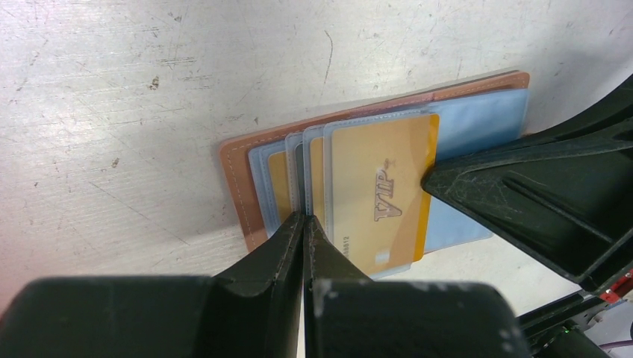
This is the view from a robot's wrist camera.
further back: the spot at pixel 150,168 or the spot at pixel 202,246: the spot at pixel 202,246
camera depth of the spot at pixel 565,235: 146 millimetres
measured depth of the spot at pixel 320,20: 119 millimetres
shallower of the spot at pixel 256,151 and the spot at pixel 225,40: the spot at pixel 225,40
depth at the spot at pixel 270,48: 118 millimetres
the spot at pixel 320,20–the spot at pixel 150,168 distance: 86 millimetres
